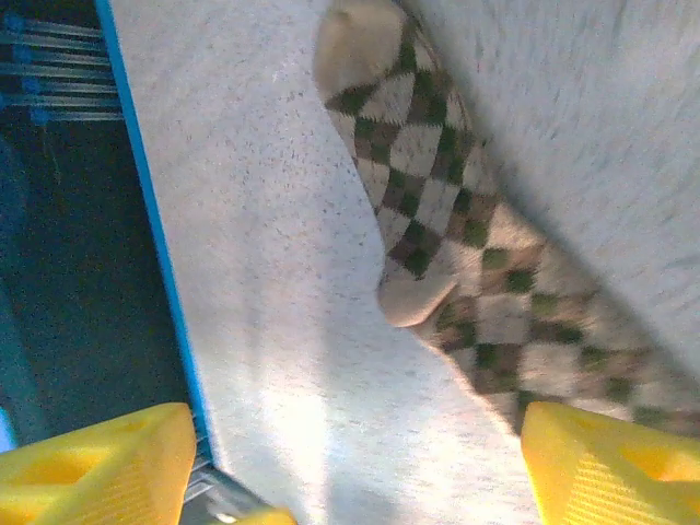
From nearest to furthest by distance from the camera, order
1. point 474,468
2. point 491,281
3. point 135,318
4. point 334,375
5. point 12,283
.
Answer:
1. point 491,281
2. point 474,468
3. point 334,375
4. point 12,283
5. point 135,318

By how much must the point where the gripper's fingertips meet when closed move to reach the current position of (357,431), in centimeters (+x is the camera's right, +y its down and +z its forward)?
(0.3, 8.7, 22.4)

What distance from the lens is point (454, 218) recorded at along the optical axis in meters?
0.198

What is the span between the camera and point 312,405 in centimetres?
35.8

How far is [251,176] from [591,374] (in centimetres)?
28.1

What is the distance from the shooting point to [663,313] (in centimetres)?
15.7

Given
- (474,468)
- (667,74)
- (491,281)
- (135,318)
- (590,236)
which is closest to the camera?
(667,74)

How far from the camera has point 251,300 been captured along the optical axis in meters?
0.400

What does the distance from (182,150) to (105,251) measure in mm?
217

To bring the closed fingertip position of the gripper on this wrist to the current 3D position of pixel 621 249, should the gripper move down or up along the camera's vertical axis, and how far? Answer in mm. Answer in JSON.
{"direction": "up", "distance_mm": 41}

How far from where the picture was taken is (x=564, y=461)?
76mm

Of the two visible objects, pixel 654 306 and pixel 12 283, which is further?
pixel 12 283

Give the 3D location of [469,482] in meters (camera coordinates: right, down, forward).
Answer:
(0.068, 0.125, 0.245)

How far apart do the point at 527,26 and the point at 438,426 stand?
21.0 cm

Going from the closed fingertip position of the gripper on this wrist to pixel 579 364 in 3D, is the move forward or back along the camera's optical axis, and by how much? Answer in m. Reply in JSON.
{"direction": "forward", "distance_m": 0.084}

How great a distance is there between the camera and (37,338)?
20.16 inches

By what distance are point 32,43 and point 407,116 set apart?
56.4 cm

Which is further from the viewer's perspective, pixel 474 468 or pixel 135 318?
pixel 135 318

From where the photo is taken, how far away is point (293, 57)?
0.921 feet

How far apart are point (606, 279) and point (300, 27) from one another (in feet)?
0.754

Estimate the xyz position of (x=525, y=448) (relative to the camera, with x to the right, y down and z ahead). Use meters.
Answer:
(0.037, 0.039, 0.091)

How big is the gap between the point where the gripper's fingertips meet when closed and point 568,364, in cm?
12.6

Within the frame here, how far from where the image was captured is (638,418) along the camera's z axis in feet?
0.536

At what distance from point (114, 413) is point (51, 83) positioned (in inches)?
17.01

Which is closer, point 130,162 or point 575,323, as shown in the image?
point 575,323

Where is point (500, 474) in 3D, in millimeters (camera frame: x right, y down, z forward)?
(80, 111, 228)

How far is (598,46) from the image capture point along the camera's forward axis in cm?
15.4
